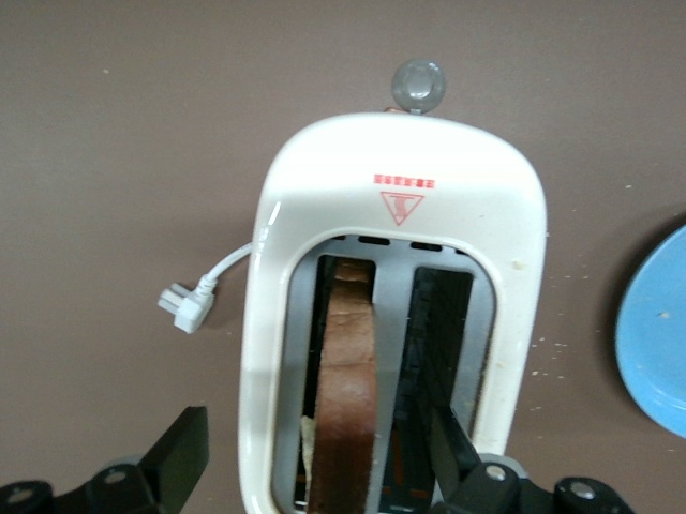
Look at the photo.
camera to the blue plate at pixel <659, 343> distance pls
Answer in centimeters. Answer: about 33.2 centimeters
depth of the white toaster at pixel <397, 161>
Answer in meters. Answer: about 0.163 meters
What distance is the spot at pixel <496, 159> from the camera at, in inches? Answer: about 6.5 inches
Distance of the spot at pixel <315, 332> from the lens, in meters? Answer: about 0.190 meters
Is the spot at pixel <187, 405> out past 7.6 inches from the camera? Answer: yep
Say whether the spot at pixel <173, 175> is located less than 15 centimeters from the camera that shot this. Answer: nope
